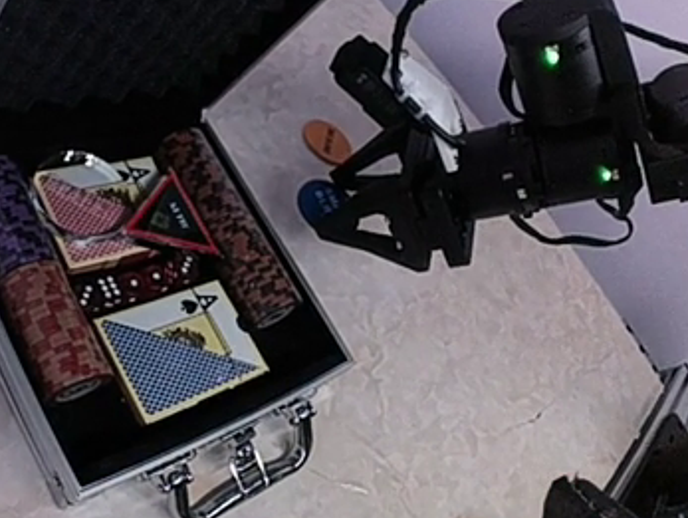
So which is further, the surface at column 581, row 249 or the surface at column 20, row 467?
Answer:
The surface at column 581, row 249.
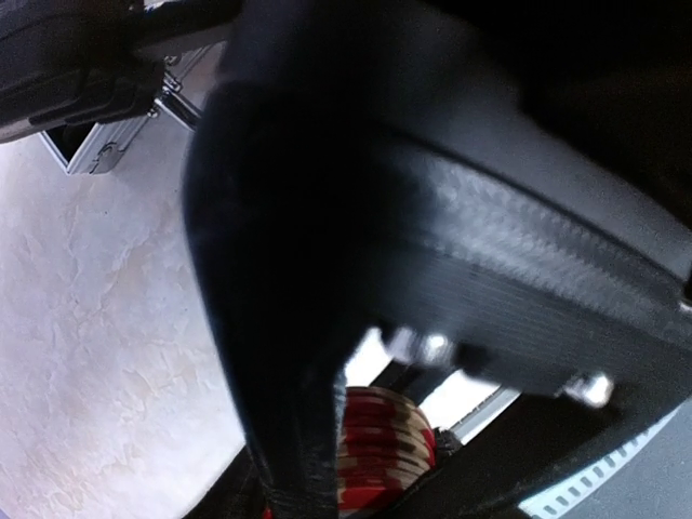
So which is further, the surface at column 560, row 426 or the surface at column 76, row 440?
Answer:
The surface at column 76, row 440.
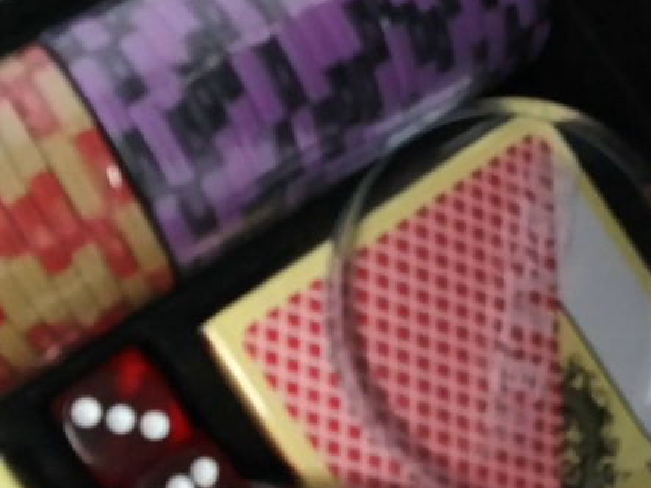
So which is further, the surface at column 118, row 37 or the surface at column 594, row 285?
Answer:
The surface at column 594, row 285.
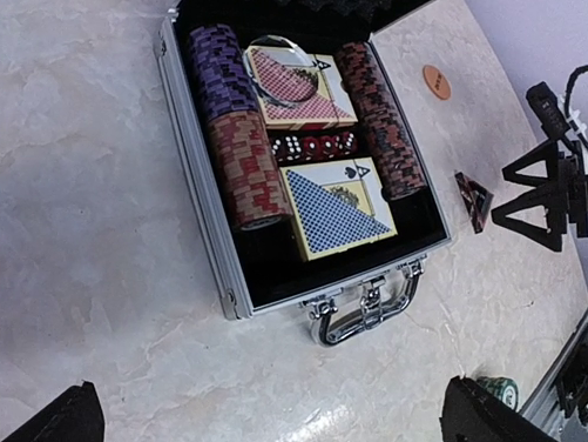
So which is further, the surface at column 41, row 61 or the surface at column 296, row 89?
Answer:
The surface at column 296, row 89.
